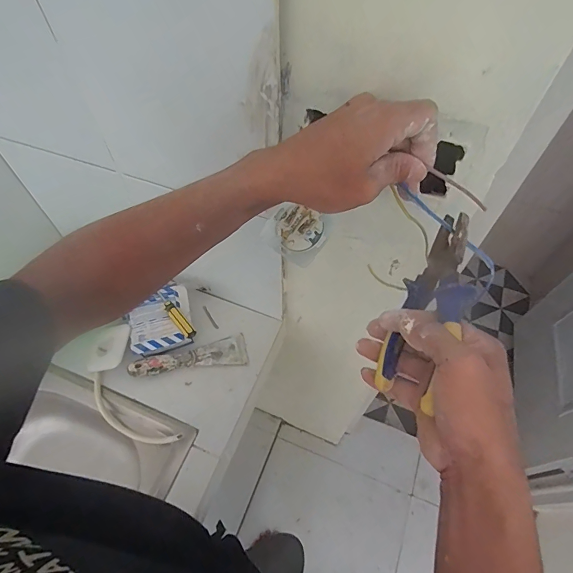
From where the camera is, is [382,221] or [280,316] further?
[280,316]

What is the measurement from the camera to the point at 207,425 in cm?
62.1

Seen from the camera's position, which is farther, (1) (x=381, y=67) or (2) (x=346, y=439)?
(2) (x=346, y=439)

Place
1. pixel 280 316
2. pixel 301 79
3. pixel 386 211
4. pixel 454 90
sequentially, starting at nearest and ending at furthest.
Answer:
pixel 454 90 < pixel 301 79 < pixel 386 211 < pixel 280 316

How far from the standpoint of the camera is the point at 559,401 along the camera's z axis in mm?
1216

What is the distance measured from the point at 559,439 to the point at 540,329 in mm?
448

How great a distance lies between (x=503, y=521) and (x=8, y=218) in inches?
29.97

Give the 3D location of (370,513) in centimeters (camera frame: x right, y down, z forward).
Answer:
(29.6, 79.8, 132.4)

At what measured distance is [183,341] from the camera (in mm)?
673

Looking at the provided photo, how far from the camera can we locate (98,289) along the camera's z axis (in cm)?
32.9

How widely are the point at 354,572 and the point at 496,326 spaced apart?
123.2 cm

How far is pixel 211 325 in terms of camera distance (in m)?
0.717

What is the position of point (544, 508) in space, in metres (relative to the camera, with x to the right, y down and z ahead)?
(0.851, 0.734, 1.244)

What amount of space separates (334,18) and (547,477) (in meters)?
1.475

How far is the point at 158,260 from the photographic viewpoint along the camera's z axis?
0.324 m

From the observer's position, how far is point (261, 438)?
1.448 m

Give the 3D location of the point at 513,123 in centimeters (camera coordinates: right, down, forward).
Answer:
(18.1, -13.0, 30.0)

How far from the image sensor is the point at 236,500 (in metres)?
1.333

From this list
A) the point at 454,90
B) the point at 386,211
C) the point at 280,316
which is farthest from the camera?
the point at 280,316

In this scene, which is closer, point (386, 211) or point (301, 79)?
point (301, 79)

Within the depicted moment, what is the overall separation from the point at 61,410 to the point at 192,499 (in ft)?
1.119

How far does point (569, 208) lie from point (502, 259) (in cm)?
37.1

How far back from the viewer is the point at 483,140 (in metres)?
0.325
